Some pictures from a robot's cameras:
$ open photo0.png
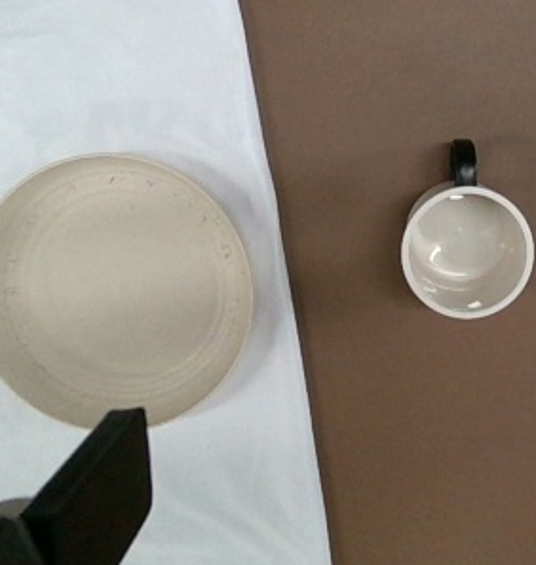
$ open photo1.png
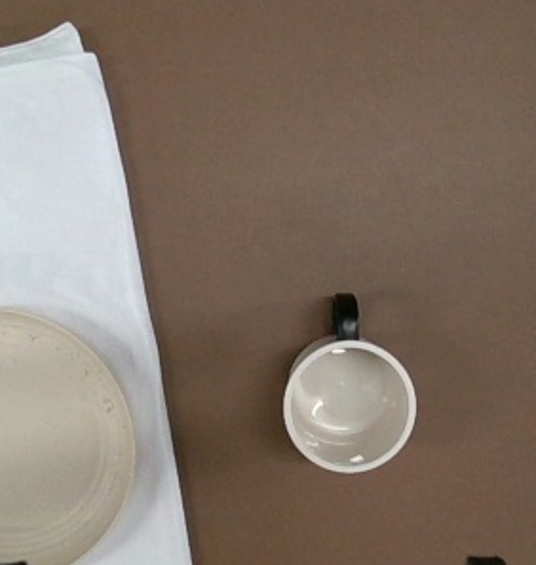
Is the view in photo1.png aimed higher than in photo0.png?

Yes.

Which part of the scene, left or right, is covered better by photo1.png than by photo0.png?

Right.

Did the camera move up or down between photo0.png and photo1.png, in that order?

Up.

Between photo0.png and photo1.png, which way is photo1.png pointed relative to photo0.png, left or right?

Right.

